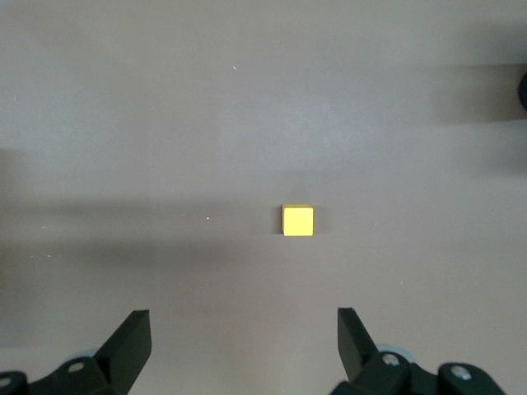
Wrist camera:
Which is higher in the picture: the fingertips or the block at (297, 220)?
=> In the picture, the block at (297, 220) appears higher than the fingertips.
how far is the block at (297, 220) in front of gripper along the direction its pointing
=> About 38.6 cm along the axis.
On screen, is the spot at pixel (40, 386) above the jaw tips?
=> No.
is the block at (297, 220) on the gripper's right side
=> Yes
